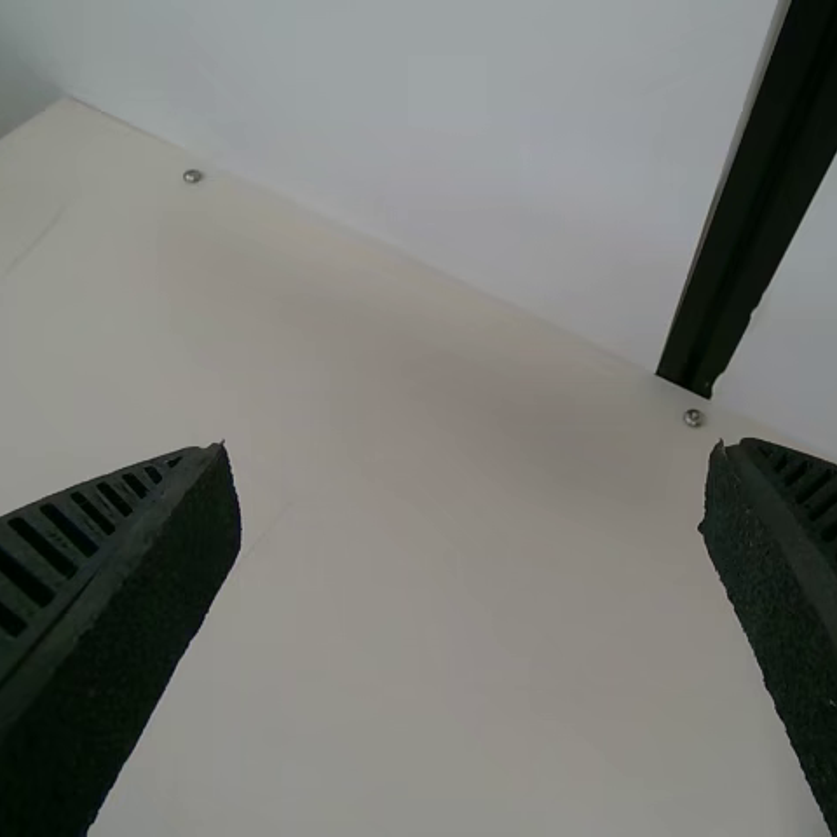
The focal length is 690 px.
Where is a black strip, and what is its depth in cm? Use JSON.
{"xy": [836, 42], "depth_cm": 25.5}
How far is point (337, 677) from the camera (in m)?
0.364
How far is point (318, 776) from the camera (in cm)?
34.0
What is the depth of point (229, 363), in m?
0.462
